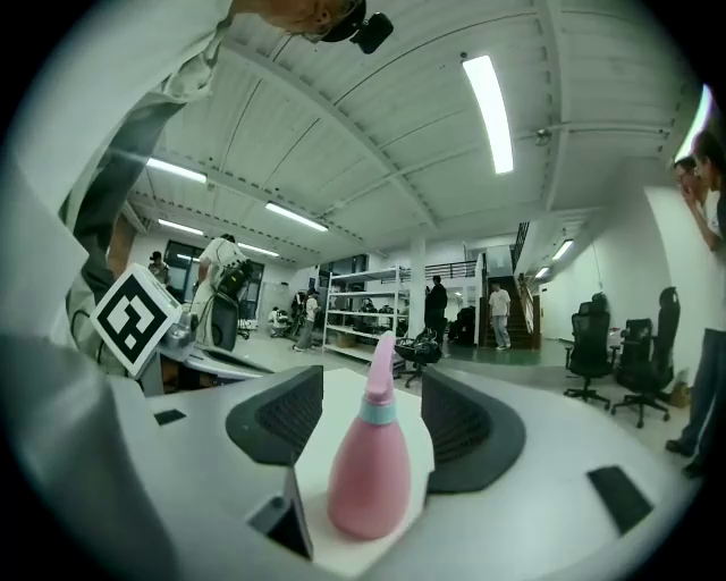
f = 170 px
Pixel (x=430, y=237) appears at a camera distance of 333 centimetres.
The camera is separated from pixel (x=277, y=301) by 485 centimetres.
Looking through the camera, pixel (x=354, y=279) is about 383 centimetres away.
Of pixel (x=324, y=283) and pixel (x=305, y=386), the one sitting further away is pixel (x=324, y=283).
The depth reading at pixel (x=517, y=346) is 329 centimetres.
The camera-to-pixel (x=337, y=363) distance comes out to 310 centimetres.
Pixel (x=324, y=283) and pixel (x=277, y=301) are 158 centimetres apart.
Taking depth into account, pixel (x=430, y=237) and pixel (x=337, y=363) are 311 centimetres apart.
